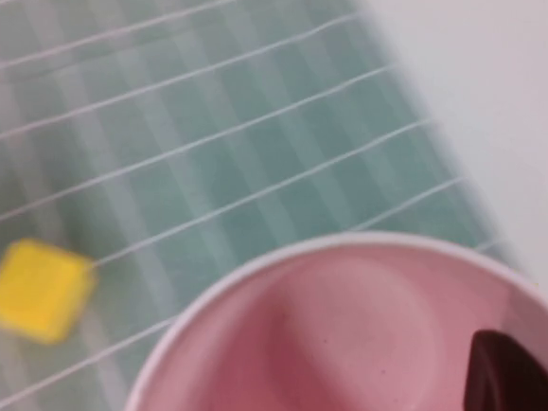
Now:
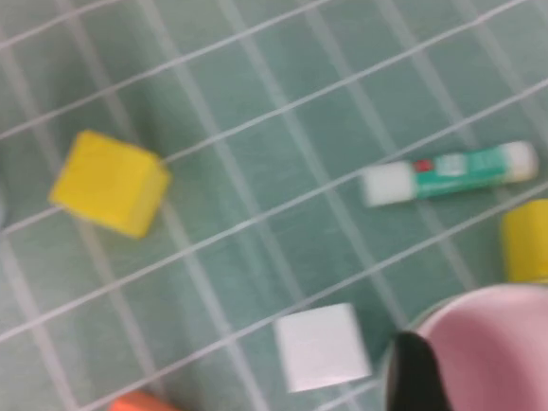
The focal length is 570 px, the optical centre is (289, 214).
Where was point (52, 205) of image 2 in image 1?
out of view
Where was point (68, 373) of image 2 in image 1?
out of view
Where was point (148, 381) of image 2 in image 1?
out of view
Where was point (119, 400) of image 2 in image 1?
out of view
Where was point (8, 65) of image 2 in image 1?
out of view
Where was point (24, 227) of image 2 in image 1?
out of view
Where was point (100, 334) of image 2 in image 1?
out of view
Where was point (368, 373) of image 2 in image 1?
out of view
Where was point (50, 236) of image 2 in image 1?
out of view
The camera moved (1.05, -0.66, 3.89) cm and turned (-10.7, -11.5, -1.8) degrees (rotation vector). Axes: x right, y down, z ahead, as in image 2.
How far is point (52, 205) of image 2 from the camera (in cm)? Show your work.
Same point in image 1: out of view, so can't triangulate
Estimated depth ~ 29.9 cm
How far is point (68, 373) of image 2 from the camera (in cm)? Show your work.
Same point in image 1: out of view, so can't triangulate
Estimated depth ~ 28.0 cm
